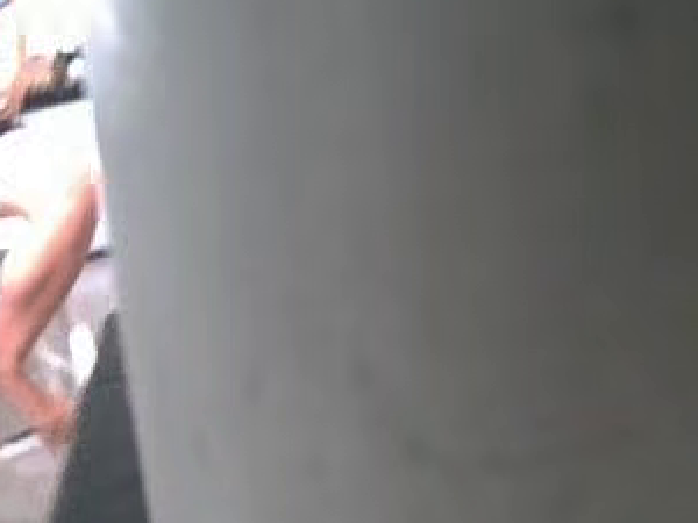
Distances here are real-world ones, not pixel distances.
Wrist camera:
### What distance is there between the spot at pixel (287, 201) and the spot at pixel (215, 321)? Tell me briefly.
Estimated: 0.9 centimeters.

### Depth to the spot at pixel (215, 321), please. Tell me briefly.
Depth: 5.1 centimeters.

### Now find how far the spot at pixel (661, 517) is from the spot at pixel (478, 303). Tell me briefly.
Roughly 1.4 centimeters.

### Guess how far the spot at pixel (529, 163) is from the lens. Tell me briefly.
Looks like 4.1 centimeters.

### What depth would a depth sensor at the camera report for the spot at pixel (654, 45)? Answer in a sentence.
I'd say 3.9 centimeters.

### Compute the depth of the spot at pixel (287, 201) in camera coordinates. Tell me briefly.
4.6 centimeters or so.

### Estimate the camera's range to the spot at pixel (478, 277). Tell me briefly.
About 4.3 centimeters from the camera.

### For this image, determine the depth of the spot at pixel (478, 303). Tell me briefly.
4.4 centimeters, roughly.

